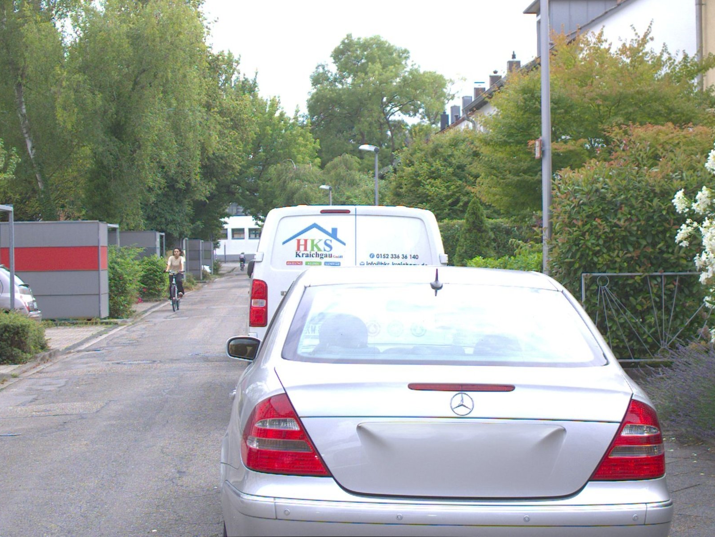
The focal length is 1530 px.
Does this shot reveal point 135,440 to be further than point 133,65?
No

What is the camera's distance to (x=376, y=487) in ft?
17.8

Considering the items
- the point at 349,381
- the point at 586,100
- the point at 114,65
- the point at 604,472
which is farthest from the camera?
the point at 114,65

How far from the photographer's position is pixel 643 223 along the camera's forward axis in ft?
50.2

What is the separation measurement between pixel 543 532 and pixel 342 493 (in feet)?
2.37

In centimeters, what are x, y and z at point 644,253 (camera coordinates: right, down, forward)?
(281, -14, 1506)

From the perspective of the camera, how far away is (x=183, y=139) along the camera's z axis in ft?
164

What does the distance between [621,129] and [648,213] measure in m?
2.76

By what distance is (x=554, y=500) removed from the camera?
18.0ft

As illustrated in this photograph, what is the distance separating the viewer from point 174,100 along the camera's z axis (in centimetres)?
4991

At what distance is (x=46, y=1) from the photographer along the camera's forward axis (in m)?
49.7

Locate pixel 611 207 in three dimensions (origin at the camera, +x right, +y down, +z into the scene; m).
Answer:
(2.50, -0.59, 15.10)

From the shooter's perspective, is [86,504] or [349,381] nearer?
[349,381]

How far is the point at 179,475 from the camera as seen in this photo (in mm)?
10455

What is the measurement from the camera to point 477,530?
537cm

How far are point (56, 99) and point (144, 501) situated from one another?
41.6 m

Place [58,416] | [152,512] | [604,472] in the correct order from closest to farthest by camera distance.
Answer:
[604,472]
[152,512]
[58,416]

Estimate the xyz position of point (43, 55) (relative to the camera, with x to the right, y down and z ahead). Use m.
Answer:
(-9.78, -6.56, 47.42)

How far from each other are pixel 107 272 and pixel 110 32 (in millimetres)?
13857

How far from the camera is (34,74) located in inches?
1983

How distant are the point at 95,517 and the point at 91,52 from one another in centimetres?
4084

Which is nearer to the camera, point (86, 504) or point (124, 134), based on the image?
point (86, 504)

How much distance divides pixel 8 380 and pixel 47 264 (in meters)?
16.1
